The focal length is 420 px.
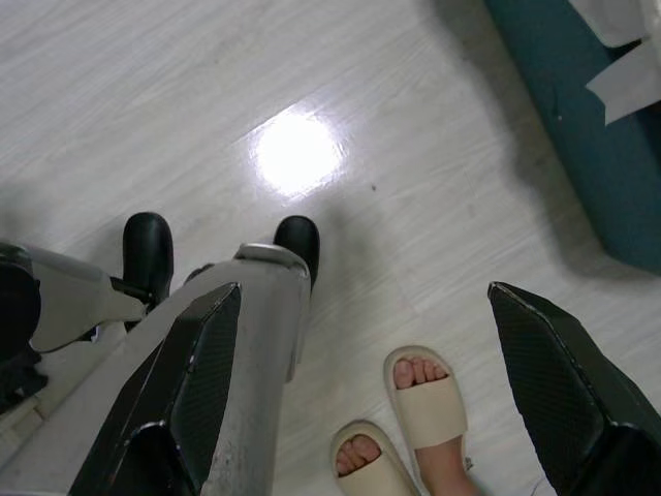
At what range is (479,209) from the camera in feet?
2.025

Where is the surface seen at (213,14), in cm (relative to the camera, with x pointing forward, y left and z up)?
(58.2, 16.5, 31.8)

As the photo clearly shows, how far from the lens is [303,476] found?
636 mm

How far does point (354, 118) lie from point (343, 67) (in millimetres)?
72

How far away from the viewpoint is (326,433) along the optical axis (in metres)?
0.633

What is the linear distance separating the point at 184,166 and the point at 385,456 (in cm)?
52.0

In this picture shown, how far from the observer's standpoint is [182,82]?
0.589 m

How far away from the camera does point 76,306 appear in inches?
14.84

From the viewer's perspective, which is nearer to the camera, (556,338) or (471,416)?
(556,338)

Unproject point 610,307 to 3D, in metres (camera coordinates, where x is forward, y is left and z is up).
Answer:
(0.635, -0.426, -0.099)

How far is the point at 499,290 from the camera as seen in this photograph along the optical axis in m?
0.107

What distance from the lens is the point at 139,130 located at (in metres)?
0.592

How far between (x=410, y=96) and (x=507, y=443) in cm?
54.4

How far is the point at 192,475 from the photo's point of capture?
75mm

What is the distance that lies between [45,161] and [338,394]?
1.768ft

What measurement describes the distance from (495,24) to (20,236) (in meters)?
0.737

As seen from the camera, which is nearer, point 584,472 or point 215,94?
point 584,472

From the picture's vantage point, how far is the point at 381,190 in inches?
24.05

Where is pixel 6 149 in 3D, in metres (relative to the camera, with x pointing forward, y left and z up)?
(0.583, 0.453, 0.130)

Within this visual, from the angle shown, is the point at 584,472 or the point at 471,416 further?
the point at 471,416

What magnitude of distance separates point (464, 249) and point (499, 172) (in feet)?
0.408
